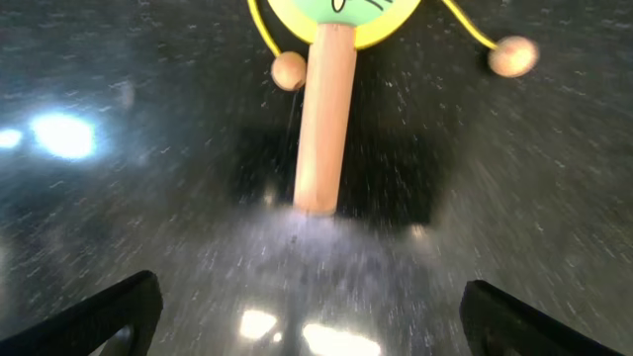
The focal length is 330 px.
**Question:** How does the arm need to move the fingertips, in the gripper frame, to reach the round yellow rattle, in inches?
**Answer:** Right by 0.3in, up by 2.7in, forward by 1.2in.

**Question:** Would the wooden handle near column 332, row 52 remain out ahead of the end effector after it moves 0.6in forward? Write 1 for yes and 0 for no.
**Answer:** 1

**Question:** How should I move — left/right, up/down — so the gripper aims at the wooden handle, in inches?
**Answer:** Right by 0.2in, up by 2.5in.

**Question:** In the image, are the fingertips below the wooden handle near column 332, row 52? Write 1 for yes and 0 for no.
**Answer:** 1.

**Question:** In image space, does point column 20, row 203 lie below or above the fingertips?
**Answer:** Above.

